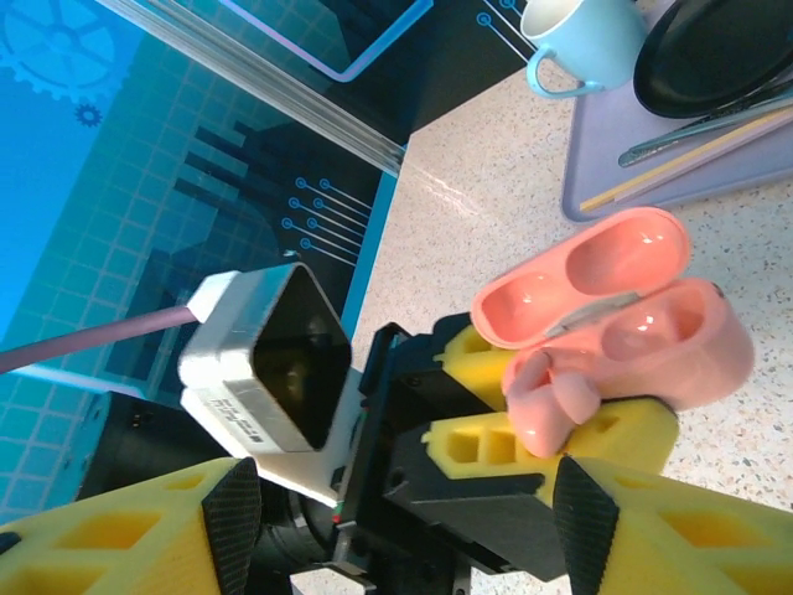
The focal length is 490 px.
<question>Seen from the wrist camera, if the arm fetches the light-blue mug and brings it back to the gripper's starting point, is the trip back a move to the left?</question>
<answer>yes</answer>
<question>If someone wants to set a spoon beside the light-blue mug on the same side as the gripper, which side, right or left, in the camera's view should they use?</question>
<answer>left</answer>
